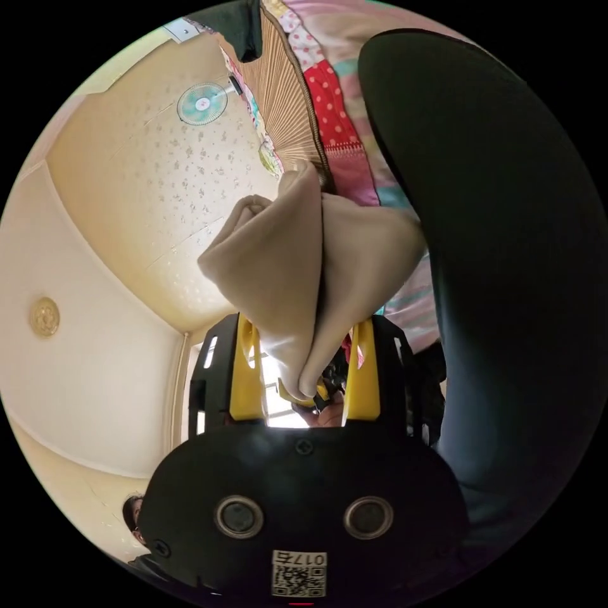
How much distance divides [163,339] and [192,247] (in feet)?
5.711

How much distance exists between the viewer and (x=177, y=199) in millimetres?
1315

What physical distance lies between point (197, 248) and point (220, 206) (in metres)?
0.600

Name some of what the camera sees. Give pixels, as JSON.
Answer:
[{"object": "dark trouser leg", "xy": [506, 253]}]

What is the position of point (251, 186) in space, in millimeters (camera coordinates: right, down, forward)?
(-510, -1195, 1440)

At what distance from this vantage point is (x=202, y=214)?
59.96 inches

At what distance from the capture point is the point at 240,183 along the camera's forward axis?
4.569 feet

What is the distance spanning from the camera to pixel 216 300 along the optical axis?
8.102 ft

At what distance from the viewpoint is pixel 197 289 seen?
7.365 feet

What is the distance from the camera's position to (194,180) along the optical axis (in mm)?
1232

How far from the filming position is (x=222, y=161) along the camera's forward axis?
1177 millimetres

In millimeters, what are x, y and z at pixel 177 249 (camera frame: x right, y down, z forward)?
(-1507, -717, 1718)

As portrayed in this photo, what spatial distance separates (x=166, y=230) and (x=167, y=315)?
151.9cm

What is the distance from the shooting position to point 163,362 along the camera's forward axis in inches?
90.04

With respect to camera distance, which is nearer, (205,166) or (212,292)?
(205,166)

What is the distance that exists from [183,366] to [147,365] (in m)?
0.629

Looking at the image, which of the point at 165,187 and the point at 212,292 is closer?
the point at 165,187
